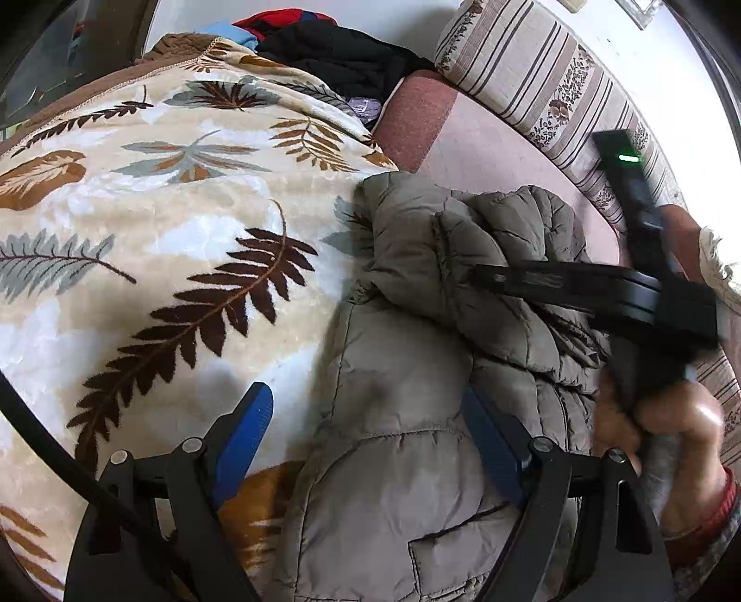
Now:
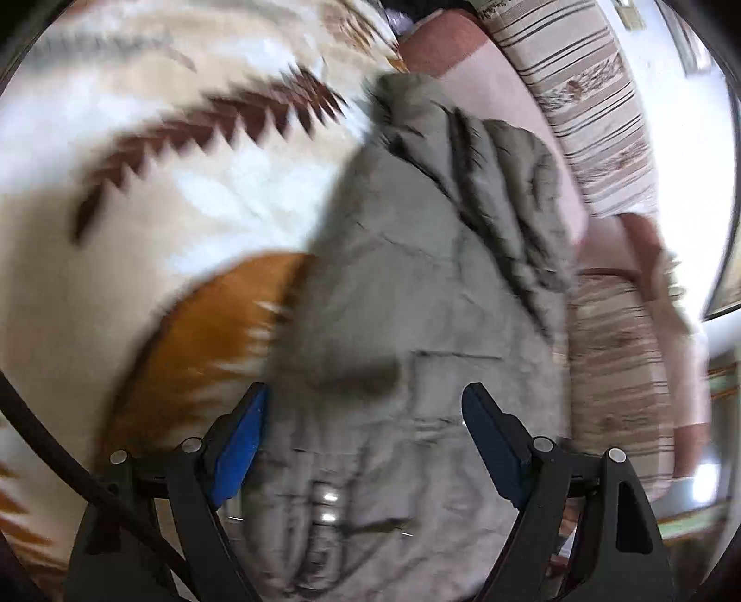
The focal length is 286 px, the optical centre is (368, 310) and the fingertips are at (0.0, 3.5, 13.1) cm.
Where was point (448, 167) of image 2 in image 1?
[437, 296]
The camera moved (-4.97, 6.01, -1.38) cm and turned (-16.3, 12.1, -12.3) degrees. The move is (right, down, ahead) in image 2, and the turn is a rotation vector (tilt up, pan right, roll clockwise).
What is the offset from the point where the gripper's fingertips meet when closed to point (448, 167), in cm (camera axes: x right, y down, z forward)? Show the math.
Same point in image 1: (437, 296)
Lens distortion: too large to triangulate
Depth by eye ~ 21.1 cm
Right of the camera ~ 6.7 cm
Down from the camera ~ -11.9 cm
From the fingertips = (right, down, depth) - fingertips = (6.7, -11.9, 21.1) - (0.0, 3.5, 13.1) = (6.7, -15.4, 8.0) cm
Between the fingers? no
